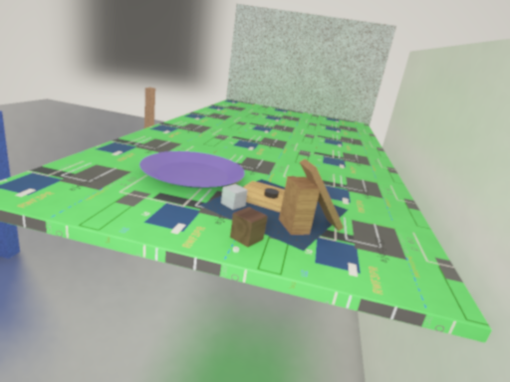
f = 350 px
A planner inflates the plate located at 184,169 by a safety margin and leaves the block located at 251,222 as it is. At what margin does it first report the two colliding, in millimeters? 164
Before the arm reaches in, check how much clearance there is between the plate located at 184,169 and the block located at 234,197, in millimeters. 31
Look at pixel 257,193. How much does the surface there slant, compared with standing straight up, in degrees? 89
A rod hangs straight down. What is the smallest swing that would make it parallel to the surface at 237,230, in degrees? 0
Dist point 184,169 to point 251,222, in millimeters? 393
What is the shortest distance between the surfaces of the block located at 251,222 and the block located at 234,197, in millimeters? 90
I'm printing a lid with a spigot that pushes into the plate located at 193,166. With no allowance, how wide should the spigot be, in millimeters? 263
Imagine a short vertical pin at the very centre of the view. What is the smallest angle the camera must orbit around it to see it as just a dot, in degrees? 68
